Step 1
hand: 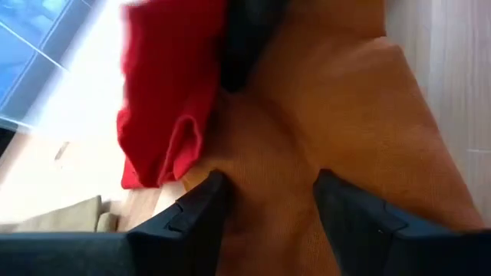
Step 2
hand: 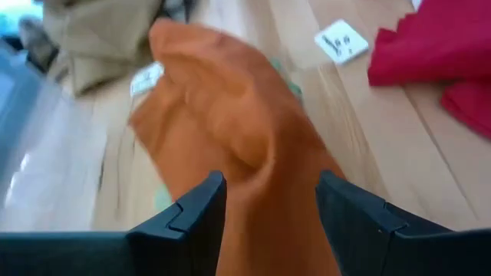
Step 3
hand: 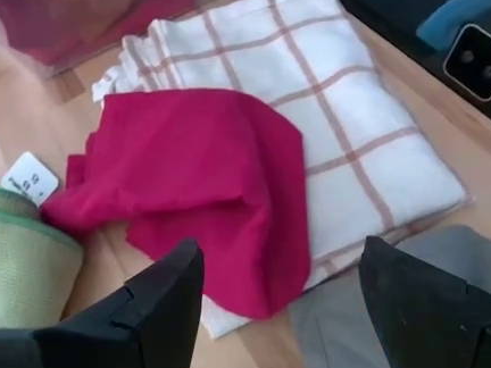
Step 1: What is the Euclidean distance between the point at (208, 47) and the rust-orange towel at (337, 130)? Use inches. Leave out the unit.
2.7

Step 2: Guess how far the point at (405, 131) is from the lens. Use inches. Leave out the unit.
7.7

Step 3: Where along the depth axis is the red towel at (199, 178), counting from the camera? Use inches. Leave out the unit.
7.7

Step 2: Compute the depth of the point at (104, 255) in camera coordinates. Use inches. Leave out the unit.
1.4

